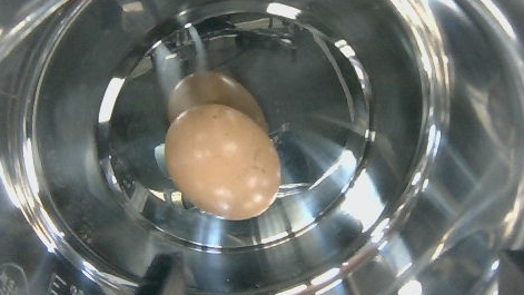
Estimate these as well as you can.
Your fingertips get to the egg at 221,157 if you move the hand 45 mm to the left, 18 mm up and 60 mm forward.
